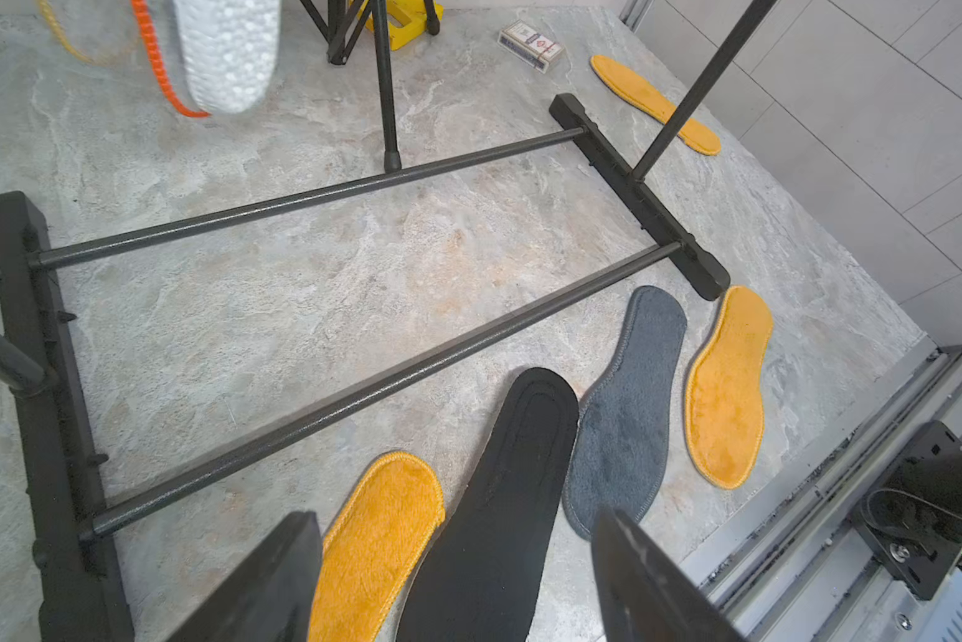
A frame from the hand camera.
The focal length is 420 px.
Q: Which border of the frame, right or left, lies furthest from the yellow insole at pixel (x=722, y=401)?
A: left
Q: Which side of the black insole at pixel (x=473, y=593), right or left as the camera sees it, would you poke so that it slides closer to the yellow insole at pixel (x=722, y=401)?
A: left
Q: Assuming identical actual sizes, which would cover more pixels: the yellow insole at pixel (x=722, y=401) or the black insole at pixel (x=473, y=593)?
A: the black insole
